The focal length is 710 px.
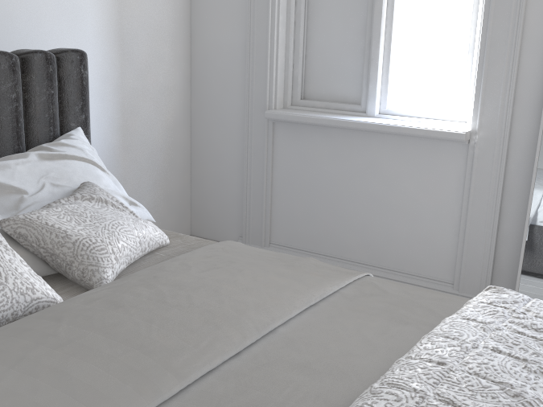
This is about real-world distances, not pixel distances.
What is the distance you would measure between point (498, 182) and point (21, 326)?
2.34 m

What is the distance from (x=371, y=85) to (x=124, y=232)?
6.06ft

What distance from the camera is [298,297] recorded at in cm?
192

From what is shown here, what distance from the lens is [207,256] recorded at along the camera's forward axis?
218 centimetres

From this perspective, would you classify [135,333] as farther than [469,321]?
No

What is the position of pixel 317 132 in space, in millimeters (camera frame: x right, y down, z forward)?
(240, -373, 3769)

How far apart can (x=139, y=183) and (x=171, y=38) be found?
83 cm

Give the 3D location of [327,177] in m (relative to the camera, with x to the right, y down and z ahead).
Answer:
(0.29, -0.14, 3.79)

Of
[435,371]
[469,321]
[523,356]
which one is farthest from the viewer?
[469,321]

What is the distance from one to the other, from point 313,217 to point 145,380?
2521 mm

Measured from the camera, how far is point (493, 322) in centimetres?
174

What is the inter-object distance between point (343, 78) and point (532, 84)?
996mm

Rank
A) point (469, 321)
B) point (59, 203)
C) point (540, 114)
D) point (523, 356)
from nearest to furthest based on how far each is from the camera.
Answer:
point (523, 356) < point (469, 321) < point (59, 203) < point (540, 114)

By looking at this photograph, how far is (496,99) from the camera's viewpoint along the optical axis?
322 centimetres

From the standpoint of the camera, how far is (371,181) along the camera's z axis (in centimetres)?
365

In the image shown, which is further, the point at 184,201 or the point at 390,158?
the point at 184,201

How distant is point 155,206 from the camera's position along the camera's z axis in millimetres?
4063

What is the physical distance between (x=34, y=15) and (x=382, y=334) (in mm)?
2253

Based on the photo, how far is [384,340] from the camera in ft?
5.64

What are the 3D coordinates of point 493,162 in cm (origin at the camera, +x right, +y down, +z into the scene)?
(101, -18, 328)

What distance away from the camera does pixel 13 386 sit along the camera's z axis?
1367 mm

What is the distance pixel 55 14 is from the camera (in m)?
3.26
